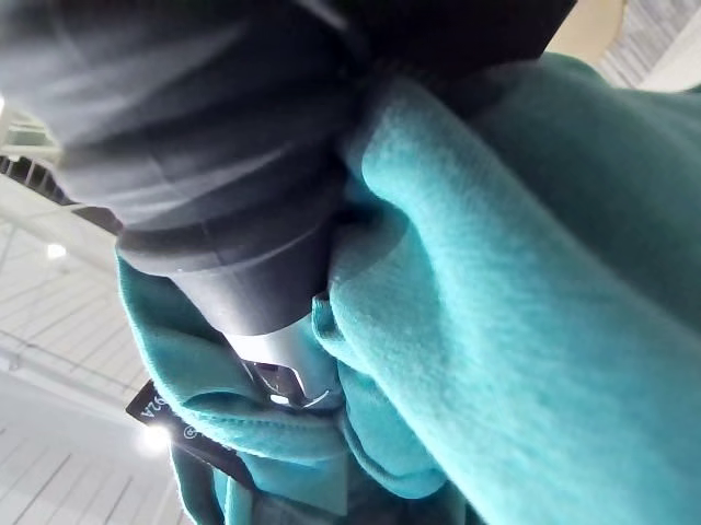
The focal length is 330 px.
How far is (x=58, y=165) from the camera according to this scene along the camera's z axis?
2.20 inches

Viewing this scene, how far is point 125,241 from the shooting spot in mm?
65

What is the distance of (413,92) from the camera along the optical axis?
0.054m

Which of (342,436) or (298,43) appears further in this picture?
(342,436)

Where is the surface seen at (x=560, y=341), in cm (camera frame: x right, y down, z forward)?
(3.0, 0.9, 4.6)

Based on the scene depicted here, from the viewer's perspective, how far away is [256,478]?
0.320 ft

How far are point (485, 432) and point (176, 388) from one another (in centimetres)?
6.8

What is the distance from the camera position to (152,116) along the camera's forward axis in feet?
0.159

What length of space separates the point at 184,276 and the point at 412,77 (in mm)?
56

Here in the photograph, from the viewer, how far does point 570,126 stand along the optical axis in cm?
5.4

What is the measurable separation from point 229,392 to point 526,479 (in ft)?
0.219

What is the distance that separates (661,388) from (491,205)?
3.2 cm

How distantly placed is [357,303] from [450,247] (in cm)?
2.0

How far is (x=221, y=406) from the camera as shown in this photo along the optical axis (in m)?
0.083

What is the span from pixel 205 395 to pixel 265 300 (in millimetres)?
35

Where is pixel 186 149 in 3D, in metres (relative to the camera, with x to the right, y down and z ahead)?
(-0.024, -0.020, 0.051)

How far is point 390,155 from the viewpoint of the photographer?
55mm

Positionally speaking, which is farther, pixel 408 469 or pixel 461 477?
pixel 408 469

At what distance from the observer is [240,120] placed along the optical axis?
5.1 centimetres

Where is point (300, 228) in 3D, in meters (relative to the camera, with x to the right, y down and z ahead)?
(-0.008, -0.009, 0.060)

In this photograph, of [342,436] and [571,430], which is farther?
[342,436]
